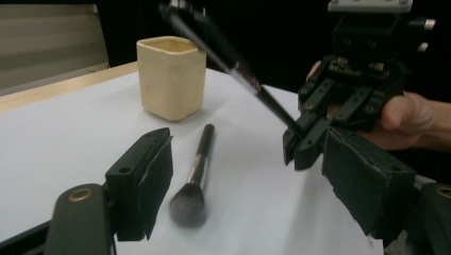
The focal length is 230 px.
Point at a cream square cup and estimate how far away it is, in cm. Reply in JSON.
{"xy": [171, 57], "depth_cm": 29.9}
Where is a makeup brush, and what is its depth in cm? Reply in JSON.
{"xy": [186, 204], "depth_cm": 20.7}
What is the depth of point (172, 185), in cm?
25.4
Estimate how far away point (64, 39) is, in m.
1.392
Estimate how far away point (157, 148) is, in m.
0.084
